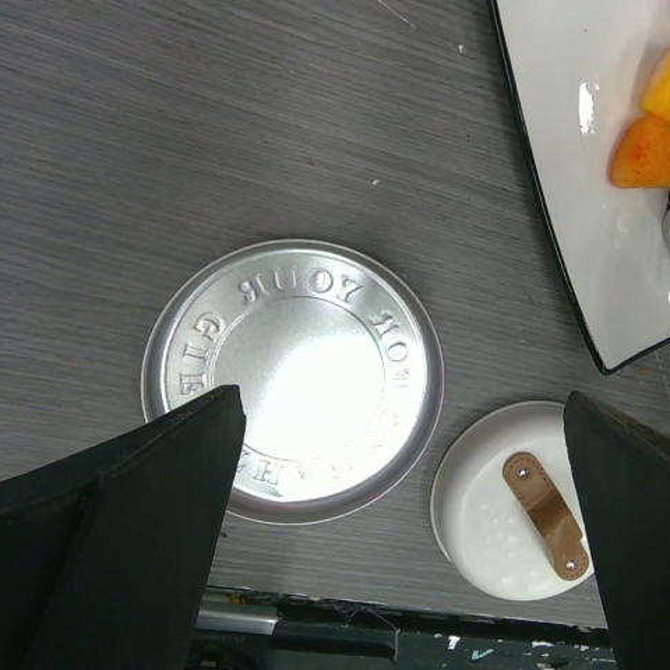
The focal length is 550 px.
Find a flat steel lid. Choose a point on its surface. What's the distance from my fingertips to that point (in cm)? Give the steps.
Where the fingertips would meet: pixel (402, 400), depth ≈ 14.9 cm
Flat steel lid: pixel (295, 377), depth ≈ 26.5 cm
Forward = object depth - fingertip depth = 26.5 - 14.9 = 11.6 cm
Right of the fingertips ≈ -5.4 cm
Down from the fingertips ≈ 0.2 cm
Distance = sqrt(forward^2 + right^2 + down^2) = sqrt(11.6^2 + (-5.4)^2 + 0.2^2) = 12.8 cm
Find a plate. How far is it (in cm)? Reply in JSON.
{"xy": [620, 265], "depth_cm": 27.3}
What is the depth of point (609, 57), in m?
0.255
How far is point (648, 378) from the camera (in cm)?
30.7
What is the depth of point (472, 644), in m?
0.317
